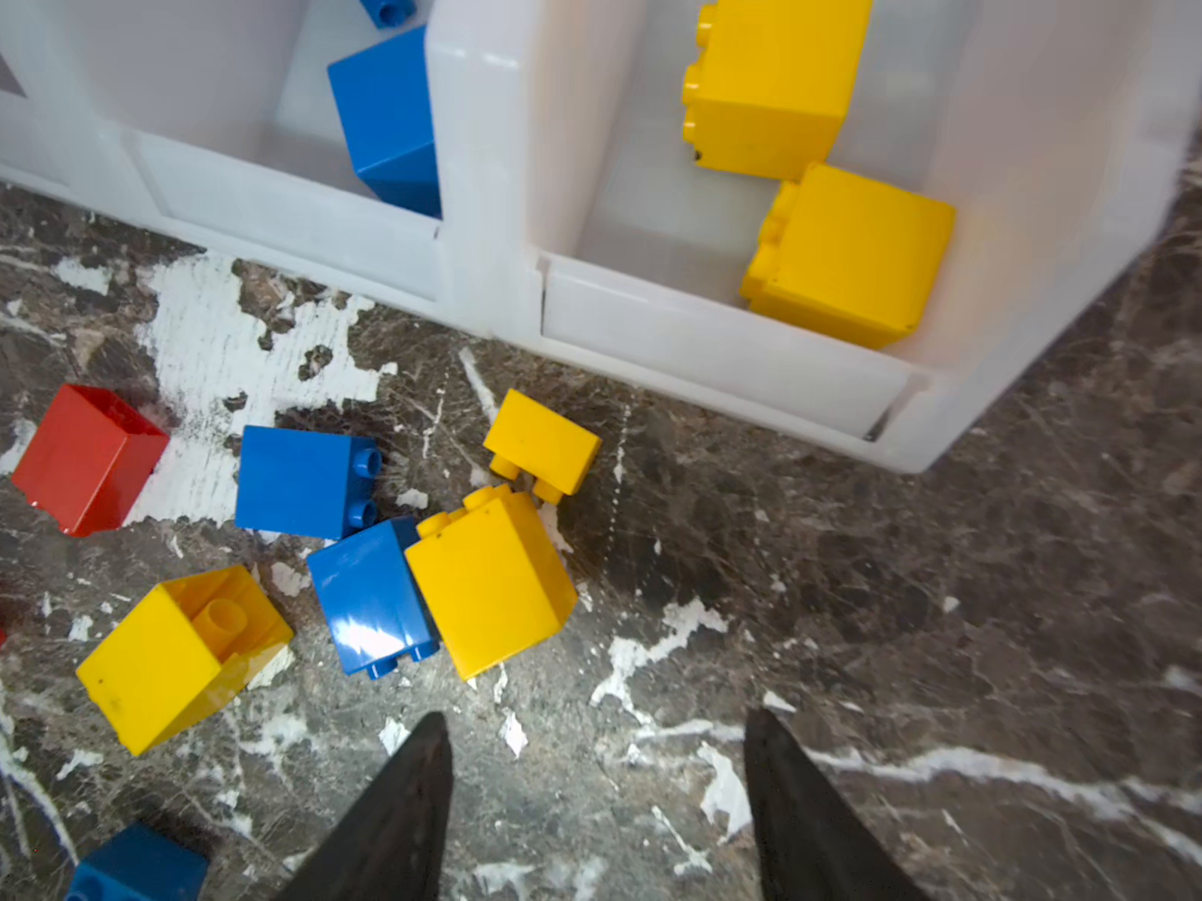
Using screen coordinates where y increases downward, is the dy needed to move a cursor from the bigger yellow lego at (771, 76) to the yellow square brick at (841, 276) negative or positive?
positive
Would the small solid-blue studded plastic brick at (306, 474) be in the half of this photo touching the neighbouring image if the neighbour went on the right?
no
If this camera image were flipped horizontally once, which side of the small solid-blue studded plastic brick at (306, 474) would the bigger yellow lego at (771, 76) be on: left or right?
left
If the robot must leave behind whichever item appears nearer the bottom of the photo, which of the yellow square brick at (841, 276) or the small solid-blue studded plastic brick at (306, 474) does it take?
the yellow square brick
